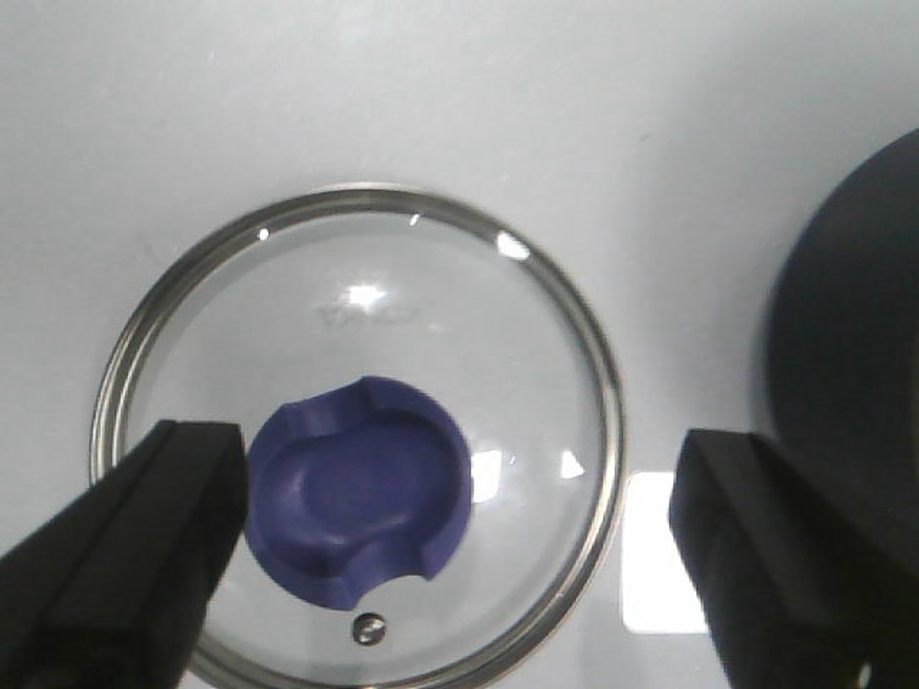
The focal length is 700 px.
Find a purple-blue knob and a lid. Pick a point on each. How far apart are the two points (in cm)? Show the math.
Purple-blue knob: pixel (359, 495), depth: about 18.9 cm
Lid: pixel (359, 315), depth: about 23.7 cm
Offset across the image: about 4.9 cm
Depth offset = 23.7 - 18.9 = 4.8 cm
Total distance = sqrt(offset across the image^2 + depth offset^2) = sqrt(4.9^2 + 4.8^2) = 6.9 cm
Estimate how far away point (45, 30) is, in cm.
22.8
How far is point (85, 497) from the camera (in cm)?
8.5
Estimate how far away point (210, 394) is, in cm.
23.4
